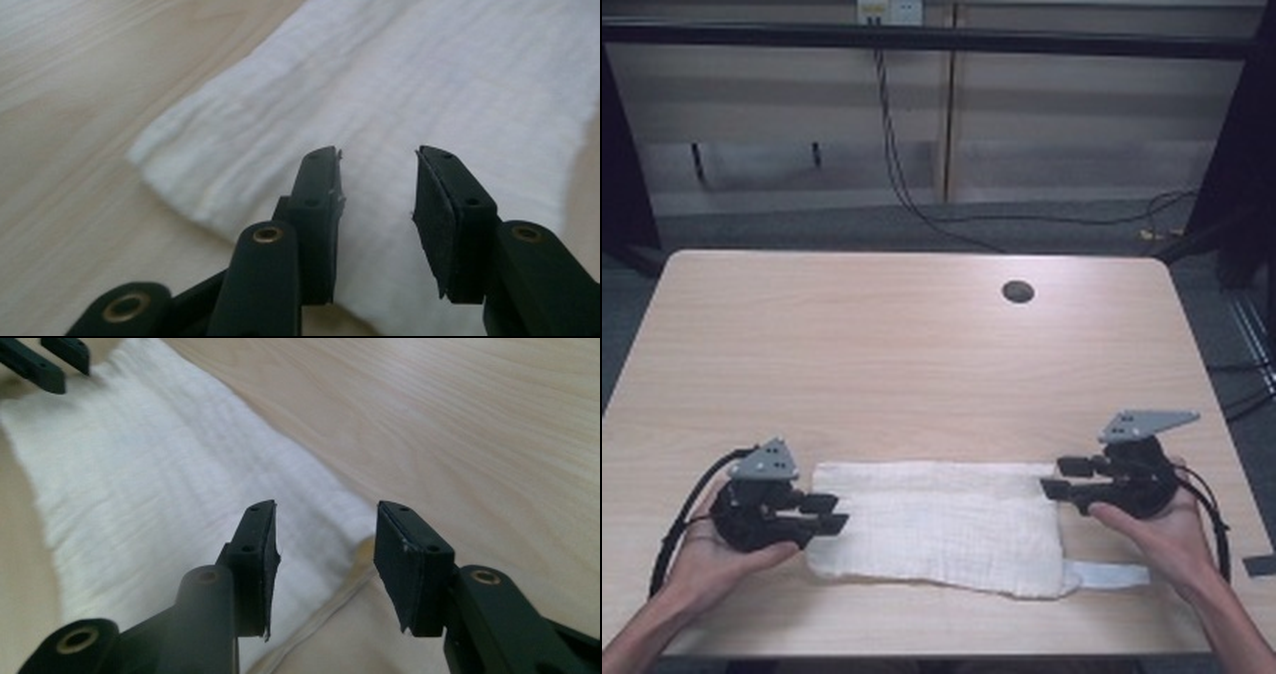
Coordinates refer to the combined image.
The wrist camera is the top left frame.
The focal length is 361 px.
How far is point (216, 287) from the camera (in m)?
0.07
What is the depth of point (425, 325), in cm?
12.1
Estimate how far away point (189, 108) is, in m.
0.14
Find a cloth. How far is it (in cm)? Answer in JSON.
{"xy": [456, 61], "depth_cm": 18.8}
